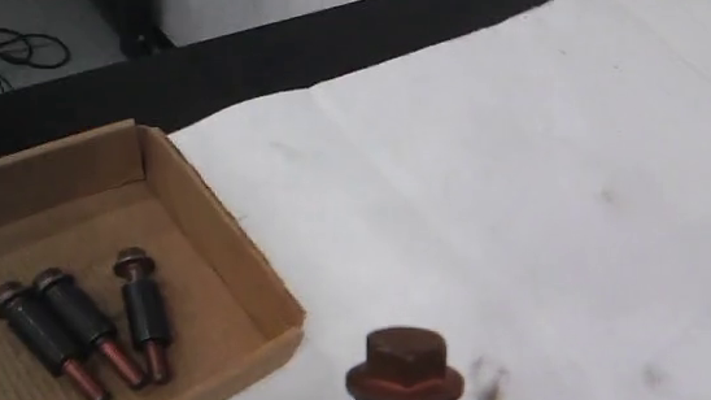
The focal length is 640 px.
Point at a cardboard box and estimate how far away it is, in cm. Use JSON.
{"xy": [81, 198], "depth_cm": 35.7}
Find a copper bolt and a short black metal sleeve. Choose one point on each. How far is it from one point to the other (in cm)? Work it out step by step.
Copper bolt: at (74, 370), depth ~ 29.6 cm
Short black metal sleeve: at (147, 314), depth ~ 31.3 cm
Gap across the image ~ 3.6 cm
Depth gap = 31.3 - 29.6 = 1.7 cm
Straight-line distance = sqrt(gap across the image**2 + depth gap**2) = sqrt(3.6**2 + 1.7**2) = 4.0 cm
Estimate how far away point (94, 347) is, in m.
0.304
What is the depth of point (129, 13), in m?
1.364
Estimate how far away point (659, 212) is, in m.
0.490
